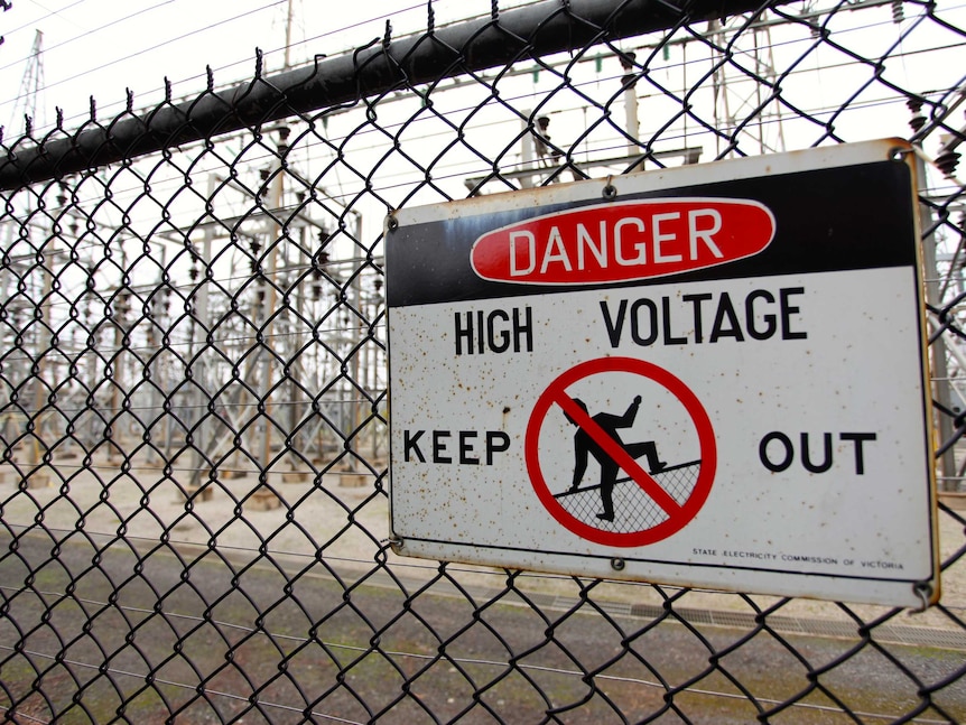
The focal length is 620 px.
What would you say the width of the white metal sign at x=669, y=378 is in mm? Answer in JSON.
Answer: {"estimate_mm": 432}
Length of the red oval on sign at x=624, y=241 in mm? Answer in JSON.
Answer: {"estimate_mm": 257}
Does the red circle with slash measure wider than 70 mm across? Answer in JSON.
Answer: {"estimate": true}
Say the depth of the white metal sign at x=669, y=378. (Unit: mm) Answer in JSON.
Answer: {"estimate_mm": 505}
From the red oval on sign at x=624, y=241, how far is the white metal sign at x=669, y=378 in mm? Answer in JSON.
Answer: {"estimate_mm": 121}
